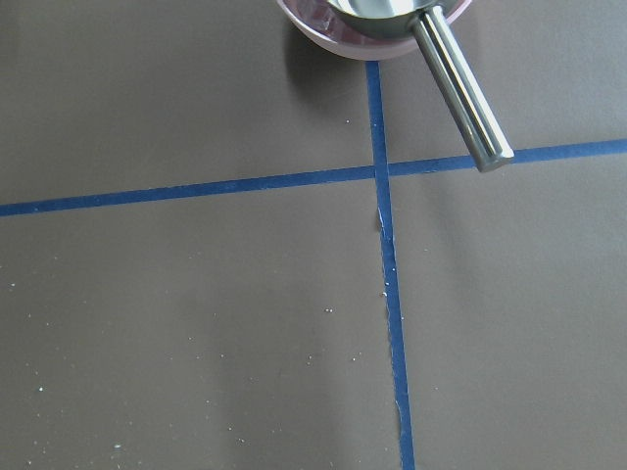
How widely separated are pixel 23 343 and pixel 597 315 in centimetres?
45.4

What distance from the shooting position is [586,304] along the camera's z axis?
33.3 cm

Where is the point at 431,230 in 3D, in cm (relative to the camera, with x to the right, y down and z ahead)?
(8.9, -0.2, 34.5)

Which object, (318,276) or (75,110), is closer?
(318,276)

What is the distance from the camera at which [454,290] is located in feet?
1.12

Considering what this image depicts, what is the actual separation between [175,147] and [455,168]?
0.727ft

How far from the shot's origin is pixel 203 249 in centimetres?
36.3

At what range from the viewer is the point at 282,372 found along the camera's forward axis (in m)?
0.35

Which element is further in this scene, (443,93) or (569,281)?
(569,281)

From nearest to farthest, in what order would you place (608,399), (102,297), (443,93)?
(443,93) → (608,399) → (102,297)

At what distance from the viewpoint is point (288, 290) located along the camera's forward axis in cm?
35.6

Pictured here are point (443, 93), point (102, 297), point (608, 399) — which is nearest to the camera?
point (443, 93)

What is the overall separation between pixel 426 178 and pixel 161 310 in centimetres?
23.5

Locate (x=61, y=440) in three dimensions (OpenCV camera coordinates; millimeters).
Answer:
(-209, 171, 372)

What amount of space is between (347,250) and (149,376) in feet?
0.62

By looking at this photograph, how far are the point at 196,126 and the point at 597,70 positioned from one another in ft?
1.01

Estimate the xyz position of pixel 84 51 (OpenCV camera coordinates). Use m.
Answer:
(-0.192, -0.152, 0.378)

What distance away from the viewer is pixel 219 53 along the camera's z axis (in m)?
0.37

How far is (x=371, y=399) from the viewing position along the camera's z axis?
347mm

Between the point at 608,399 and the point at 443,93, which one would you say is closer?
the point at 443,93

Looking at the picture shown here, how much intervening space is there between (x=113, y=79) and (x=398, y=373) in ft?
1.08

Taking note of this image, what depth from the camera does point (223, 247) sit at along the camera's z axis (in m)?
0.36

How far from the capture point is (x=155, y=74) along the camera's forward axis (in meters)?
0.37
